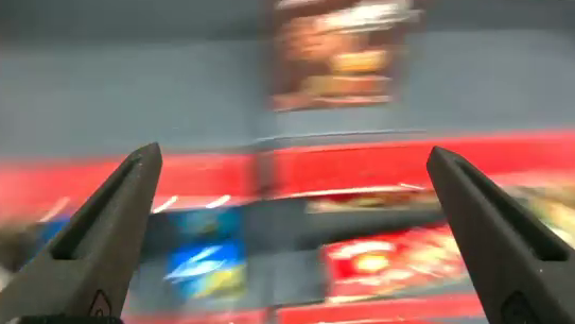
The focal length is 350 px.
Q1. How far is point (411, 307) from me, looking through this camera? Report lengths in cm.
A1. Roughly 57.6 cm.

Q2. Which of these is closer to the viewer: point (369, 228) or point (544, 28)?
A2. Point (544, 28).

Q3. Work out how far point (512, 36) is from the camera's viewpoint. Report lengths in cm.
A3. Roughly 33.9 cm.

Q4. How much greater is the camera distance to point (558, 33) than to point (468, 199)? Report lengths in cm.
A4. Roughly 24.3 cm.

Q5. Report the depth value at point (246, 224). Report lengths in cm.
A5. Roughly 64.1 cm.

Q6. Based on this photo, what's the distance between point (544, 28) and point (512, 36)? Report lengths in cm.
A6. Roughly 4.0 cm.

